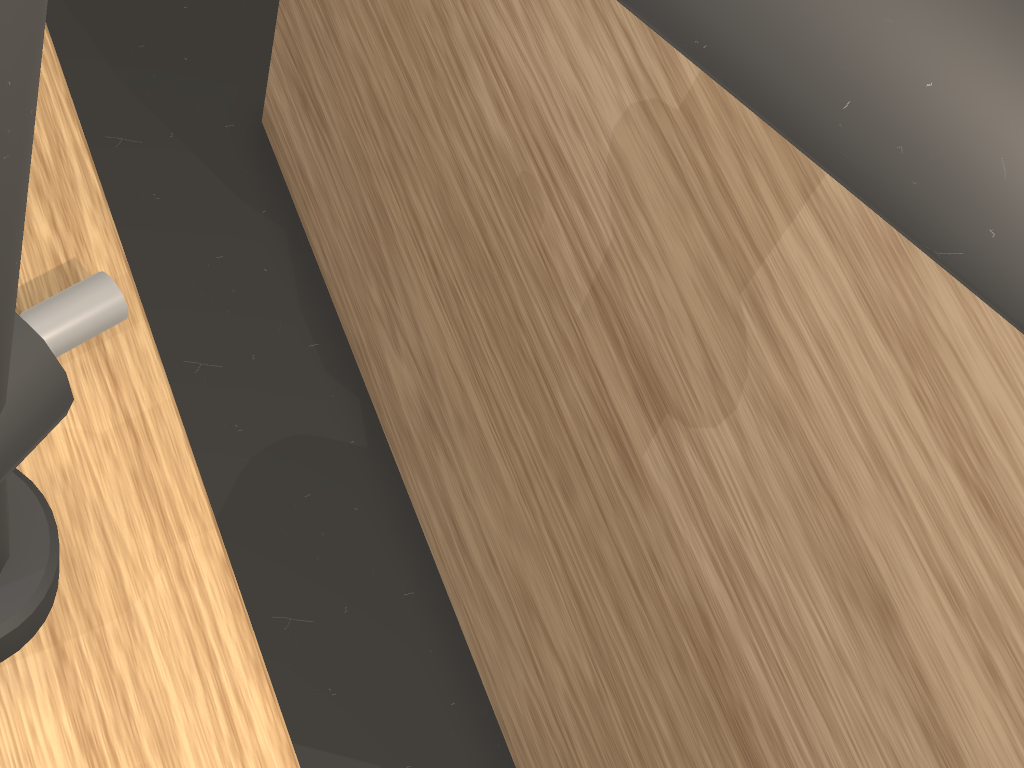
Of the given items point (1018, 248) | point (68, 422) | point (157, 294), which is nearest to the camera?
point (1018, 248)

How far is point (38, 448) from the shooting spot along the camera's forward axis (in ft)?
2.893

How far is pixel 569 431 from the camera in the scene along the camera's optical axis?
1.248m

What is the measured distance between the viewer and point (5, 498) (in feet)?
2.511

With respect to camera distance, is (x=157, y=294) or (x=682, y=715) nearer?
(x=682, y=715)

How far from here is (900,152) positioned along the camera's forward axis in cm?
33.9

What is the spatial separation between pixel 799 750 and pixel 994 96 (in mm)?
759

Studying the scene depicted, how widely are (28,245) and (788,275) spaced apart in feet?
1.258

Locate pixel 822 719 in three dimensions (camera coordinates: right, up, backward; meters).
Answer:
(0.168, -0.182, -1.007)

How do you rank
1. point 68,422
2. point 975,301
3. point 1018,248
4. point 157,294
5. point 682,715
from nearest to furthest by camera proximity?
point 1018,248, point 975,301, point 68,422, point 682,715, point 157,294

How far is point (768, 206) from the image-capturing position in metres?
0.937

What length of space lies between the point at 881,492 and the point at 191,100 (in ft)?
3.498

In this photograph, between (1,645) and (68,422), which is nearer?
(1,645)

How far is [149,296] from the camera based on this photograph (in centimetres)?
166.9

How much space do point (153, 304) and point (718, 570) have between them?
75.2 centimetres

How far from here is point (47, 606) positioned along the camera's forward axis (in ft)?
2.715

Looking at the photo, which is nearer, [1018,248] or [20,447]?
[1018,248]

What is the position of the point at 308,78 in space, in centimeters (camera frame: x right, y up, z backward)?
(-17.8, 26.7, -162.0)

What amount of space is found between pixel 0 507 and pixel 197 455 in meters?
0.838

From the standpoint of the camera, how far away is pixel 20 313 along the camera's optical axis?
893 mm

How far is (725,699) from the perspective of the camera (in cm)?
111.5

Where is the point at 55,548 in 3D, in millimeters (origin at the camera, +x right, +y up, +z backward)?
(-202, -73, -823)

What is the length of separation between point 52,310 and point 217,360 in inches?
29.95
